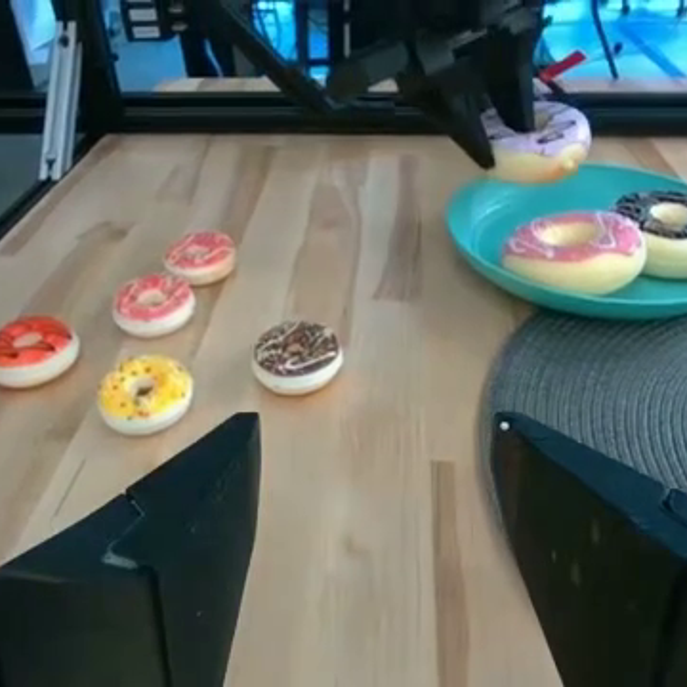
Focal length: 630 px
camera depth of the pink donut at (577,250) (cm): 35.2
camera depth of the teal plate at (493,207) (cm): 46.5
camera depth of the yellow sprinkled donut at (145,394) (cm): 31.9
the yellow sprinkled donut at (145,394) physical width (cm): 4.5
